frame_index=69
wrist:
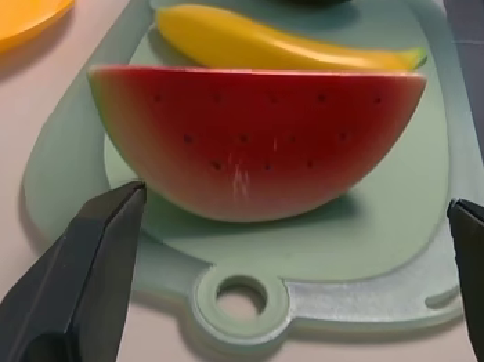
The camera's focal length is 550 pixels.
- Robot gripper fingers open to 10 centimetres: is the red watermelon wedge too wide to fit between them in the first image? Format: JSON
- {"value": false}
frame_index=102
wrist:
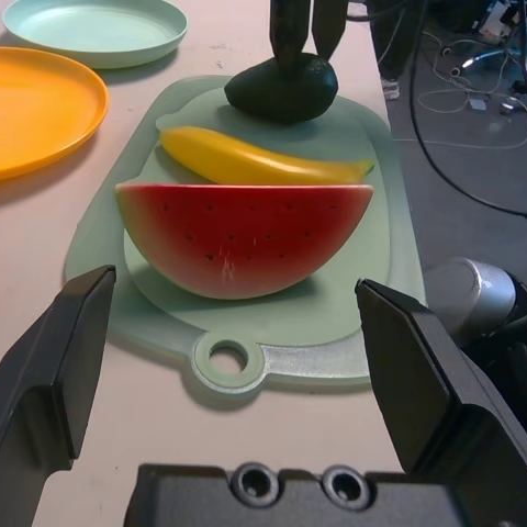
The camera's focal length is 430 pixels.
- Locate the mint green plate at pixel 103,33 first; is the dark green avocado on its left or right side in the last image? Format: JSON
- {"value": "right"}
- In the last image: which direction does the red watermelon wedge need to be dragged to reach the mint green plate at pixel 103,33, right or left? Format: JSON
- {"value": "left"}
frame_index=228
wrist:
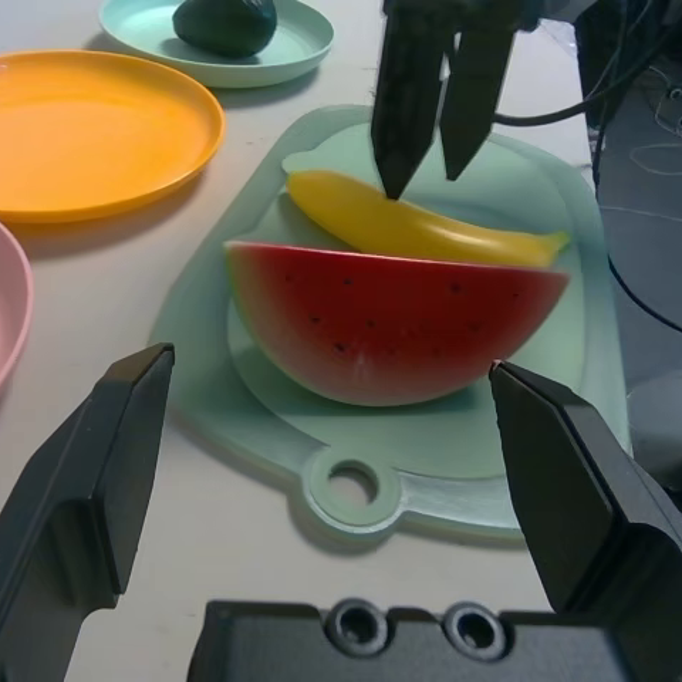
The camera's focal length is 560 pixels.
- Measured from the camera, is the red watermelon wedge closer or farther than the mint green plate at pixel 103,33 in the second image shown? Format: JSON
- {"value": "closer"}
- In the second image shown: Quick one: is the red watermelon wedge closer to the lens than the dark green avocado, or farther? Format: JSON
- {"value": "closer"}
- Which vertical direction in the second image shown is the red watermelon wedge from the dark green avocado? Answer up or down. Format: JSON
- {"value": "down"}
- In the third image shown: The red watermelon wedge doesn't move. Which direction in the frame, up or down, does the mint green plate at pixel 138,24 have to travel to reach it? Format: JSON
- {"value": "down"}
